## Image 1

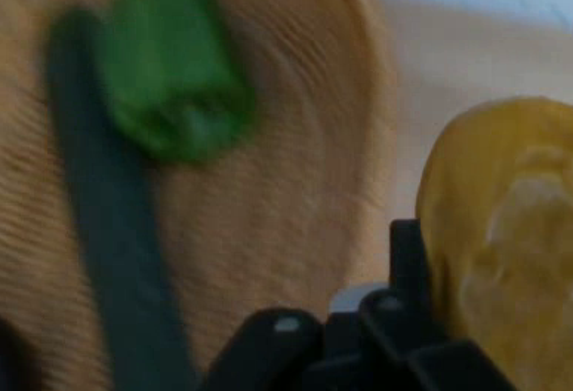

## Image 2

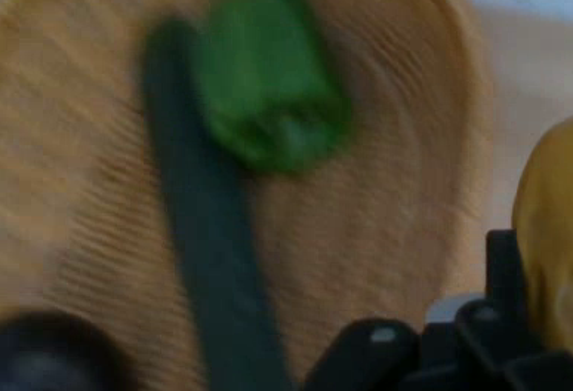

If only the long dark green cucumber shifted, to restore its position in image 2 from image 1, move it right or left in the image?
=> Right
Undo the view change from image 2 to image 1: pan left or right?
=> Left
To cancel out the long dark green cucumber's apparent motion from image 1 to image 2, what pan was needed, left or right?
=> Right
